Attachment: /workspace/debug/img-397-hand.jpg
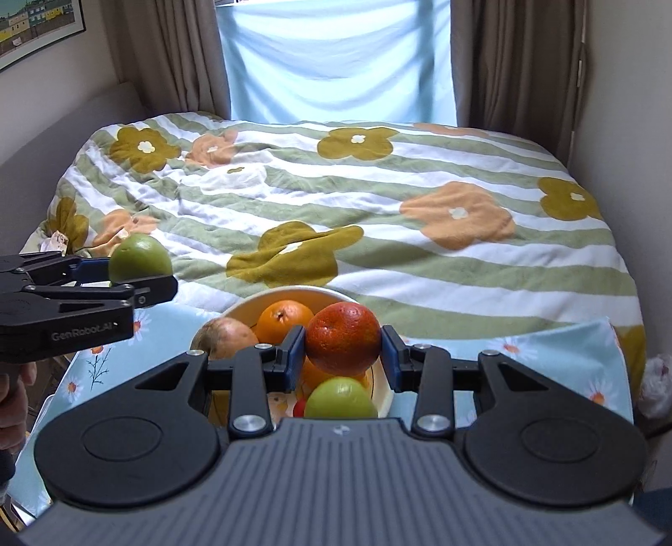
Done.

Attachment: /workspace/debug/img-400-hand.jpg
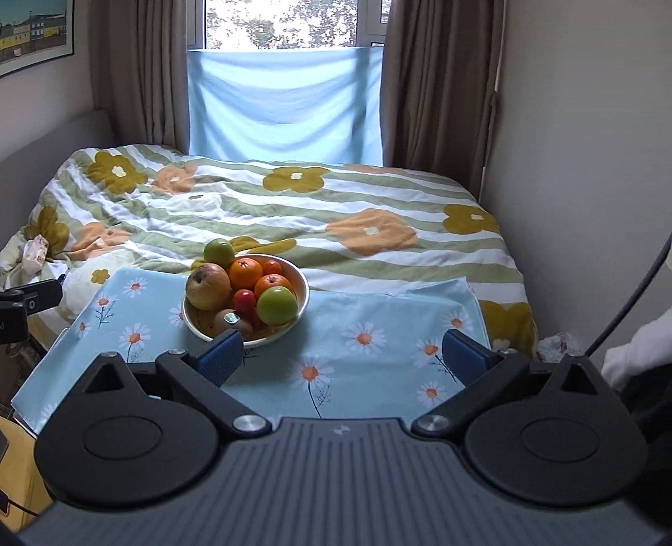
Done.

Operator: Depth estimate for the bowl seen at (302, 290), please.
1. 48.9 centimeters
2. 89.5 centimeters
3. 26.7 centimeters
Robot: 1
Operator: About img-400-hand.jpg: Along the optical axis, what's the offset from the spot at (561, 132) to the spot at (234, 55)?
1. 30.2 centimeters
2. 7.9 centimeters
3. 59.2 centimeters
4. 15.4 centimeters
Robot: 3
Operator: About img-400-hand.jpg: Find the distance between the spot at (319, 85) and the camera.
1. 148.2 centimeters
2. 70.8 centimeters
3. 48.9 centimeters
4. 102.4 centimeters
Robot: 1
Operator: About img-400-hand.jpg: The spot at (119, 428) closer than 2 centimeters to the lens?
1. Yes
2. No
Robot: 2
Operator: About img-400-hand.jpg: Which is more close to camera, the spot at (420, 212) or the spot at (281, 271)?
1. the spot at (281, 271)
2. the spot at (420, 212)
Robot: 1
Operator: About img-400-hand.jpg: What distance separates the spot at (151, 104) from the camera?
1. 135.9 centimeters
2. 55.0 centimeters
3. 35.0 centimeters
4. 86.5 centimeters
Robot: 1
